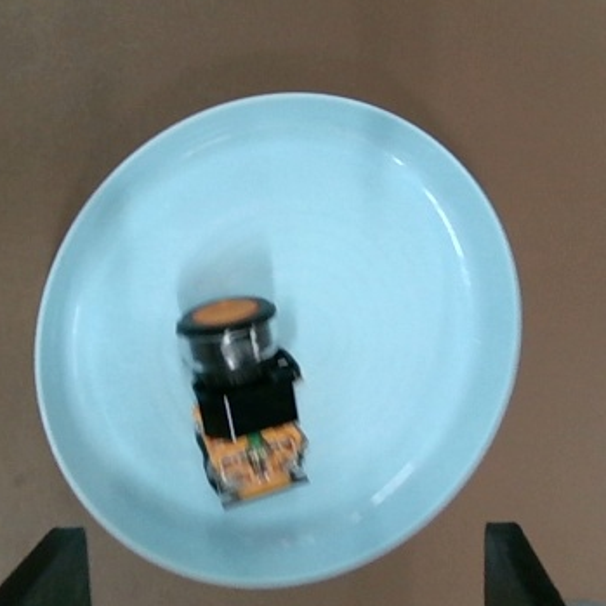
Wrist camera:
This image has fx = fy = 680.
- fingertip plane to the light-blue plate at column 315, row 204 (metres): 0.10
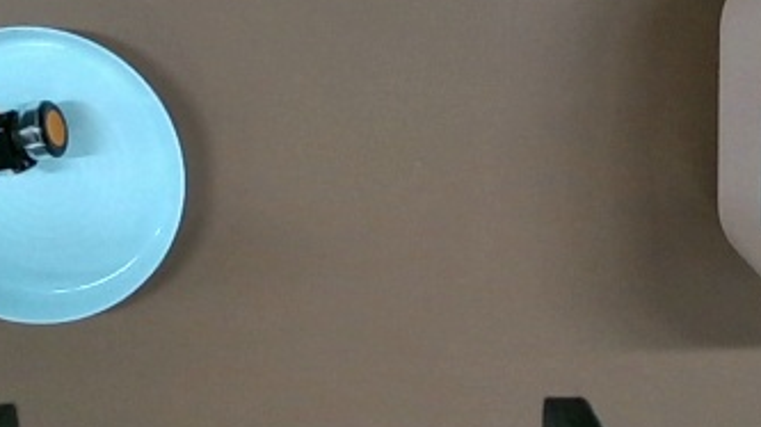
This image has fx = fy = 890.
- fingertip plane to the light-blue plate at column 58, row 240 (metres): 0.39
